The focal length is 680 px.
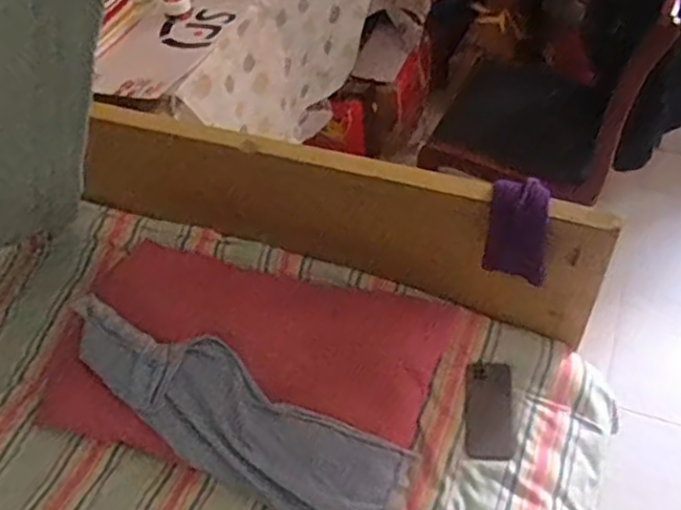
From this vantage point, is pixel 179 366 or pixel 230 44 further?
pixel 230 44

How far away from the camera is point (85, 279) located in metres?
1.371

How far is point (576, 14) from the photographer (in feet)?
6.386

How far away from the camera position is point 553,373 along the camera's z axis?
46.42 inches

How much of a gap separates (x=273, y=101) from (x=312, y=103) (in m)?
0.305

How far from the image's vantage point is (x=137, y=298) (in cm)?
122.1

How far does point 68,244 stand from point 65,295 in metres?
0.107

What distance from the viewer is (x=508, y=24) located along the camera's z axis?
2.148 meters

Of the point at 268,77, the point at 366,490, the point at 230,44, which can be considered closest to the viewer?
the point at 366,490

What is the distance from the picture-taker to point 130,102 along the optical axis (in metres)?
1.216

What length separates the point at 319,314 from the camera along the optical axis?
3.869ft

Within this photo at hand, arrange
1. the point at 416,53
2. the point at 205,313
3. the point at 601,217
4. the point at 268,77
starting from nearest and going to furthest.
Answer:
the point at 601,217, the point at 205,313, the point at 268,77, the point at 416,53

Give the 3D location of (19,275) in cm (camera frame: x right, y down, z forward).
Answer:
(-63.7, 4.1, 138.4)

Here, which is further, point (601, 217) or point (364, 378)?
point (364, 378)

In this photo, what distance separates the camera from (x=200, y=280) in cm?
121.2

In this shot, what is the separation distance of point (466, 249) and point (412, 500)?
0.408 metres

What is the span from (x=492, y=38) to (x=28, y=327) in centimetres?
166.8

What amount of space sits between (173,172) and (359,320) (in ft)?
1.564

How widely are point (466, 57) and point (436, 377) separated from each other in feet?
5.197

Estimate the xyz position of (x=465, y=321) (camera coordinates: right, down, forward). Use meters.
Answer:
(0.226, 0.120, 1.214)

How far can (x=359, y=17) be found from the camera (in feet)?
6.422

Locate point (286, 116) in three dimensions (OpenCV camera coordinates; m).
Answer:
(-0.132, -0.341, 1.680)

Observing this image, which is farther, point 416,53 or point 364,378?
point 416,53
